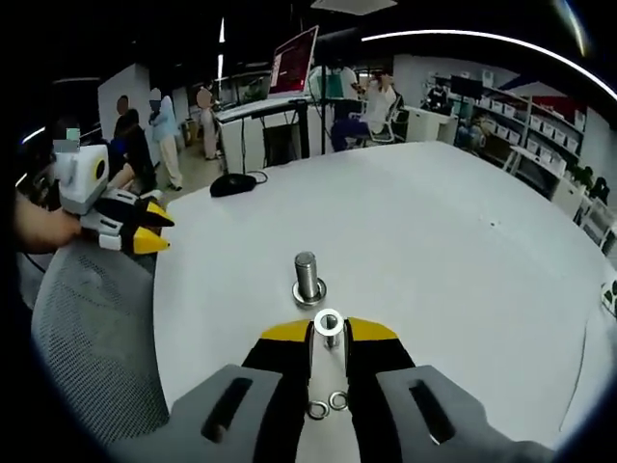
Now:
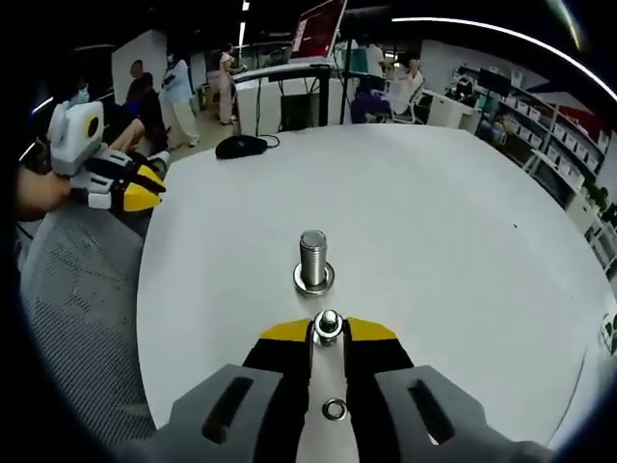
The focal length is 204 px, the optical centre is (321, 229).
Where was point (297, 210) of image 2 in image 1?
[289, 238]
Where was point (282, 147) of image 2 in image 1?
[271, 181]
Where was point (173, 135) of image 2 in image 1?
[161, 173]
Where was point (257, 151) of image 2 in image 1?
[248, 188]
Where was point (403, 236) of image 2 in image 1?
[384, 250]
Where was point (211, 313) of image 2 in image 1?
[224, 331]
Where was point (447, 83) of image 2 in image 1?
[421, 95]
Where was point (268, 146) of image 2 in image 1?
[257, 182]
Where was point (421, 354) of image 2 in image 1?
[411, 346]
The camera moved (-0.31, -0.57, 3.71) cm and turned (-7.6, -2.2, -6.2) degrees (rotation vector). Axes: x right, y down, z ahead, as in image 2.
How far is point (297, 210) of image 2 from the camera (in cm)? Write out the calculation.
Same point in image 1: (289, 238)
Lens distortion: small
With the camera's turn undone = (289, 238) rotated by (7.6, 2.2, 6.2) degrees = (298, 208)
Shift in y = 208 − 210 = -2 px, too small to triangulate
Depth by eye ≈ 25.8 cm
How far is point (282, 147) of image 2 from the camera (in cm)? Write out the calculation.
Same point in image 1: (271, 181)
Lens distortion: too large to triangulate
Depth by eye ≈ 40.1 cm
